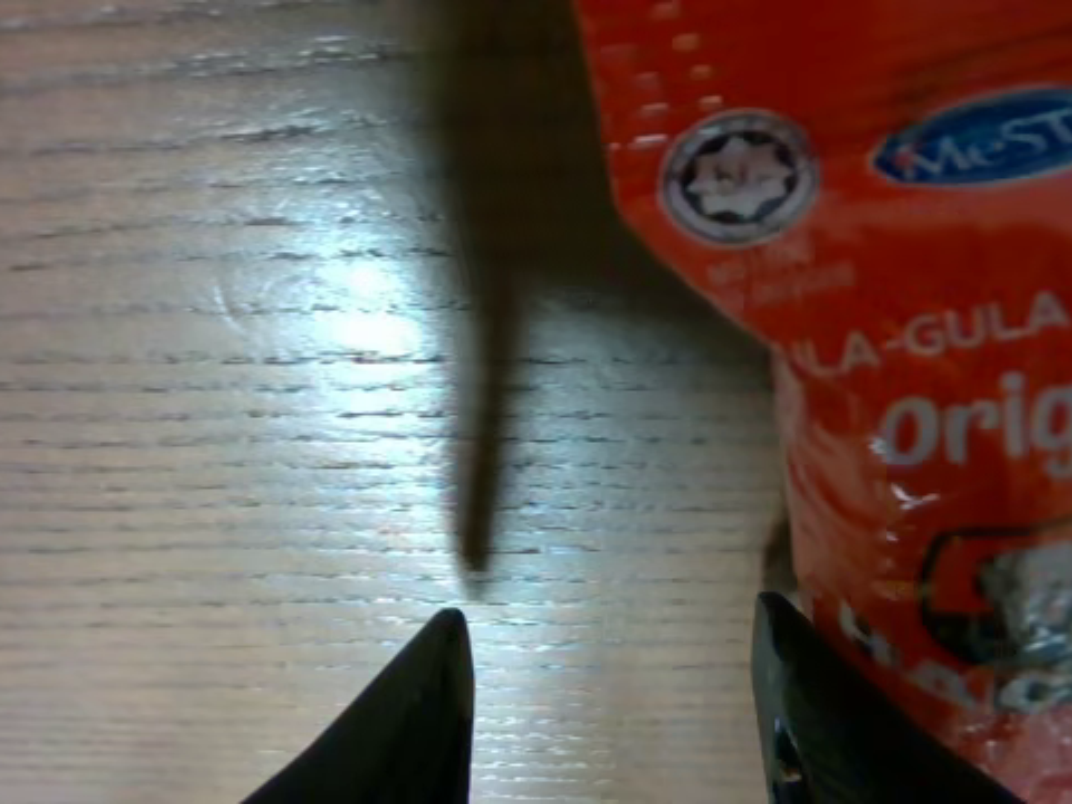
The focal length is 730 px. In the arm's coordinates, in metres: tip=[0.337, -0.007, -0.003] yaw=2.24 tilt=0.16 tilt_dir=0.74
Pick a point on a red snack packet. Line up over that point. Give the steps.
Red snack packet: at (1003, 336)
Going straight down, the gripper lands at: (592, 605)
Error right in the picture ≈ 0.034 m
Error up in the picture ≈ 0.053 m
Picture right, in the arm's axes = (cos(yaw), sin(yaw)) = (cos(2.24), sin(2.24)) = (-0.620, 0.784)
Picture up, in the arm's axes = (-sin(yaw), cos(yaw)) = (-0.784, -0.620)
Move = error right × picture right + error up × picture up = 0.034 × (-0.620, 0.784) + 0.053 × (-0.784, -0.620) = (-0.063, -0.006) m
New position = tip + move = (0.337, -0.007) + (-0.063, -0.006) = (0.274, -0.013) m
Length of the move = √((-0.063)² + (-0.006)²) = 0.063 m
Lined up before moving (within 0.02 m)? 0.063 ≥ 0.02, so no
